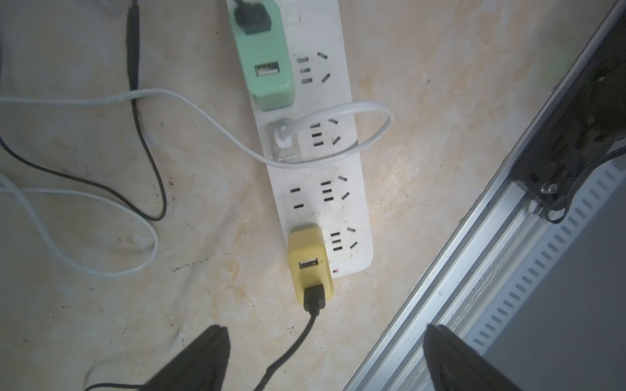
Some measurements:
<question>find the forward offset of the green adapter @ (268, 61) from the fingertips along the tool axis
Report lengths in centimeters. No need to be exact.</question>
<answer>7 centimeters</answer>
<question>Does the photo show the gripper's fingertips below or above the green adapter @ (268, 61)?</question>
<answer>Below</answer>
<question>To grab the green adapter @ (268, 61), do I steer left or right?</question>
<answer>Left</answer>
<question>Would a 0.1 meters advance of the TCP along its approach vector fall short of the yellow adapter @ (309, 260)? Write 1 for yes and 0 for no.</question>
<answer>0</answer>
